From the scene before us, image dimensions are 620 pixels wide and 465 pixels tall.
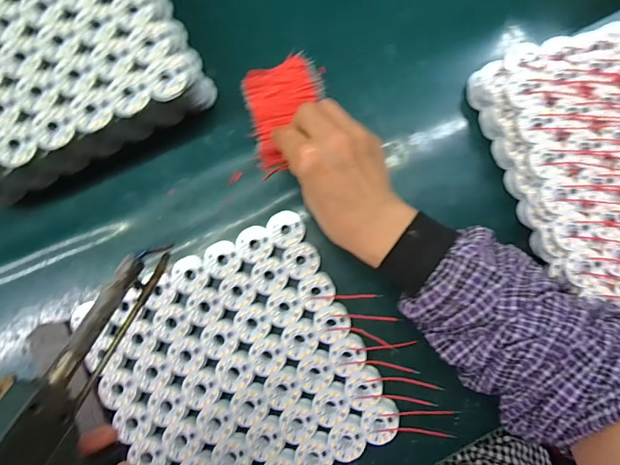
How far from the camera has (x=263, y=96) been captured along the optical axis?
1.233 feet

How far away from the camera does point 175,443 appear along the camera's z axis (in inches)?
13.45

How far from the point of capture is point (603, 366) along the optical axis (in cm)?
25.9

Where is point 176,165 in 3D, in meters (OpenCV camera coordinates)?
(-0.122, -0.062, 0.393)

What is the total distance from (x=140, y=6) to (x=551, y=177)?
1.168 ft

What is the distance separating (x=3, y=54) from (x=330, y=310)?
0.325 meters

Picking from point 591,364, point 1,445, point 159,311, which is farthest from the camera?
point 159,311

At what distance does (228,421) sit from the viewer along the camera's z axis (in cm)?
34.3

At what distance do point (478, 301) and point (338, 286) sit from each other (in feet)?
0.421

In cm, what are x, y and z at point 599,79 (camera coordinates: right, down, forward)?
(23.9, -12.6, 33.0)

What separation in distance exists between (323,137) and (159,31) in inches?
6.38

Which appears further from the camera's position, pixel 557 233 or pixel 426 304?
pixel 557 233

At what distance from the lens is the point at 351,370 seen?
34.7cm

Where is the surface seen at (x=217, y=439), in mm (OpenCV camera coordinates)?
(-77, 173, 341)

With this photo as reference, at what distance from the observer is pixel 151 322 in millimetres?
357

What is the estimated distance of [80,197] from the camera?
0.397 meters

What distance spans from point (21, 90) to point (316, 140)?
0.757ft

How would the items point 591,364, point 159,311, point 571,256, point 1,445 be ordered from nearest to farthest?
point 1,445
point 591,364
point 571,256
point 159,311

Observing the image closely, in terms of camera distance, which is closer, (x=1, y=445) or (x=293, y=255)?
(x=1, y=445)

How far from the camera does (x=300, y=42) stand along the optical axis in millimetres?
408

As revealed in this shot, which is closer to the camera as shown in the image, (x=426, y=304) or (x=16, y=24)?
(x=426, y=304)

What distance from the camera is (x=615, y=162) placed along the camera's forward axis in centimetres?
32.1

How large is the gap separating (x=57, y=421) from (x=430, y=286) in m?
0.236
